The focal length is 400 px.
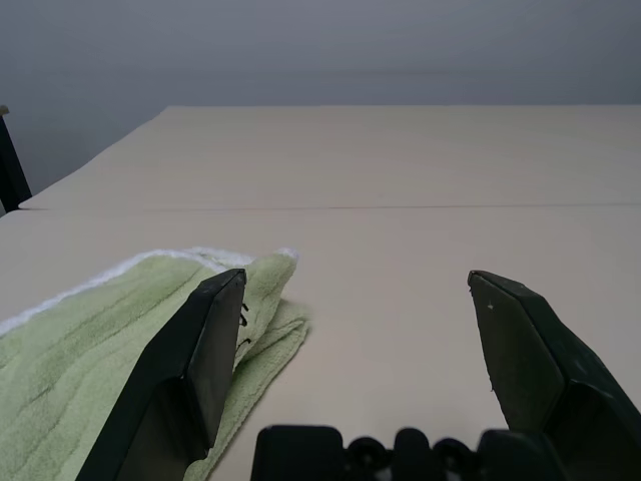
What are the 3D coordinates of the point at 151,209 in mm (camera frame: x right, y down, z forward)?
(-168, -35, 389)

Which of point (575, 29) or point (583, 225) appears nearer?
point (583, 225)

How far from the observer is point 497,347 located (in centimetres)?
9.9

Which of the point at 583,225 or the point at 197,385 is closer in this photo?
the point at 197,385

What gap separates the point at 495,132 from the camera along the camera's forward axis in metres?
0.576

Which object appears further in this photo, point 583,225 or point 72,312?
point 583,225

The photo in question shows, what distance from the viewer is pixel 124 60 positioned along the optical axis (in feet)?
2.725

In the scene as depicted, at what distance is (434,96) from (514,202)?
512 millimetres

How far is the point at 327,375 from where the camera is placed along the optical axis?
8.82 inches

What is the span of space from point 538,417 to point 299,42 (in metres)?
0.836

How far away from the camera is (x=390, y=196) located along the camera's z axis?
0.408 meters

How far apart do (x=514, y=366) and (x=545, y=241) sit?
0.946 ft

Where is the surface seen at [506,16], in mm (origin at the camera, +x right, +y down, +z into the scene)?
(358, -445, 758)

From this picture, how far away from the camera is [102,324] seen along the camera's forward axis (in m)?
0.193

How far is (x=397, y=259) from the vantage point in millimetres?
317

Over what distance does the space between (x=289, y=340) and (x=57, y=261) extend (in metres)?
0.214

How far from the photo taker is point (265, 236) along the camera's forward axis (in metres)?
0.346
